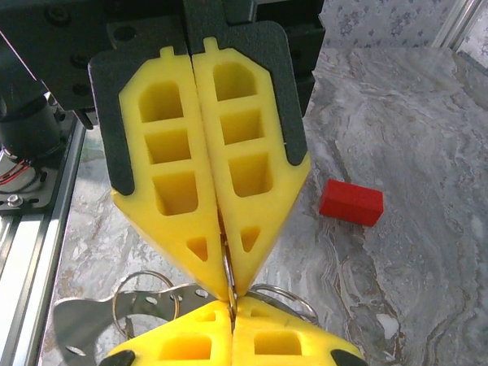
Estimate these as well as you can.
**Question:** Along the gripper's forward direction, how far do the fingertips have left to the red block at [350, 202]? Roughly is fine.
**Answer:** 23 centimeters

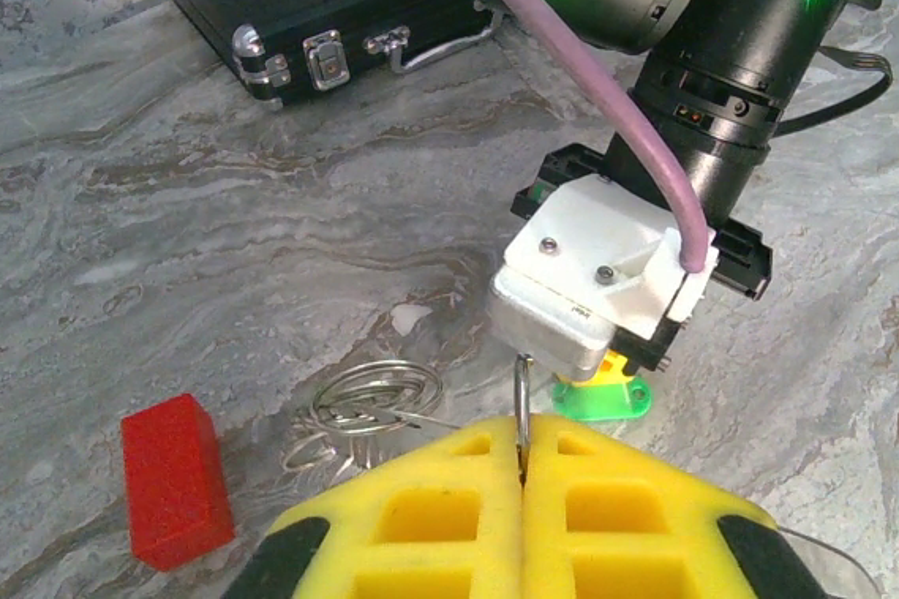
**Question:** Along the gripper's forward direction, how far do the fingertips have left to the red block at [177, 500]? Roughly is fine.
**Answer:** 10 centimeters

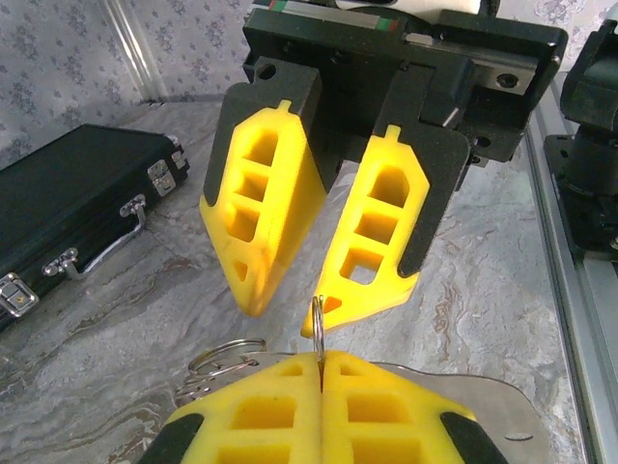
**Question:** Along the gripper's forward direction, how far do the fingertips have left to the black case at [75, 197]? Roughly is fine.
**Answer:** 31 centimeters

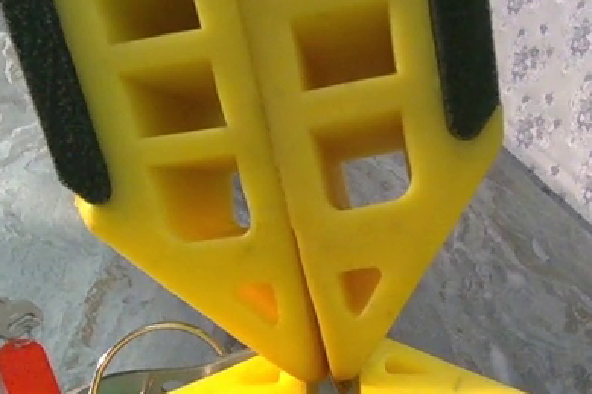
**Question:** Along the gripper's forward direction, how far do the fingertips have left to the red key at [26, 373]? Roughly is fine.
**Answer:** 14 centimeters

